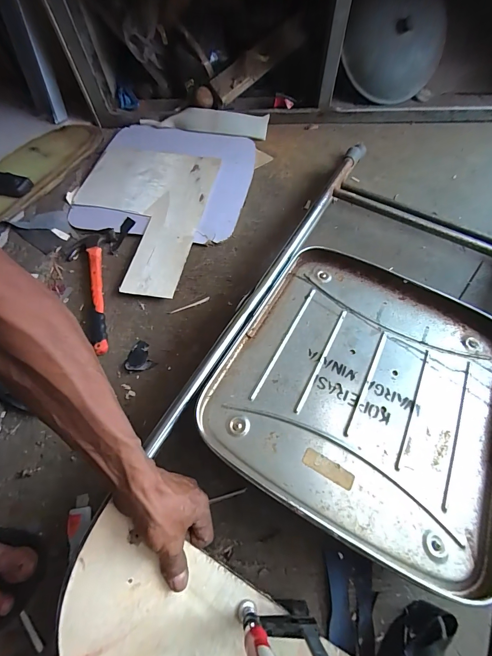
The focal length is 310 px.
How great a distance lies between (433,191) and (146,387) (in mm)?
746

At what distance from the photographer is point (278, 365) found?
1.498 feet

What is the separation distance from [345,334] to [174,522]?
1.080 ft

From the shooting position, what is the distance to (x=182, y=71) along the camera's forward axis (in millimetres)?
742

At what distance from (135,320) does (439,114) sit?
955 mm

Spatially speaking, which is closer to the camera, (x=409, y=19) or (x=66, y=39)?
(x=66, y=39)

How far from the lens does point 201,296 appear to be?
58.9 centimetres

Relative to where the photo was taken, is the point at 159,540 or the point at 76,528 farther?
the point at 76,528

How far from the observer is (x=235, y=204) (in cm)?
67.3

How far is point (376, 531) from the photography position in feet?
1.191

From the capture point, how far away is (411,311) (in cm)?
51.3

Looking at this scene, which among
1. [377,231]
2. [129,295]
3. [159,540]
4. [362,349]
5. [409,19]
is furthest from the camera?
[409,19]

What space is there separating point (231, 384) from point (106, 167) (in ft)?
2.006

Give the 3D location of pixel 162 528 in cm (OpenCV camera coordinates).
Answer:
(-8.0, 19.3, 32.1)

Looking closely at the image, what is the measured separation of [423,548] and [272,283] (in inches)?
14.93

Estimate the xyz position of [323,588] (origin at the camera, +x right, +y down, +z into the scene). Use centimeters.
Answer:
(9.5, 31.7, 40.4)

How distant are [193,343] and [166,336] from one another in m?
0.049

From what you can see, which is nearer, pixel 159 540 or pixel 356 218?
pixel 159 540

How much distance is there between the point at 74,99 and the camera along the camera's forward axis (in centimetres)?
73.4

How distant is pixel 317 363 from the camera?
459 millimetres

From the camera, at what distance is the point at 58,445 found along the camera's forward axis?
19.13 inches

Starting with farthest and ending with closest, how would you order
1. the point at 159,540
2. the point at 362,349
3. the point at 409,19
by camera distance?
1. the point at 409,19
2. the point at 362,349
3. the point at 159,540

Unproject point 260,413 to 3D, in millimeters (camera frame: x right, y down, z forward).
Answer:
(20, 111, 424)
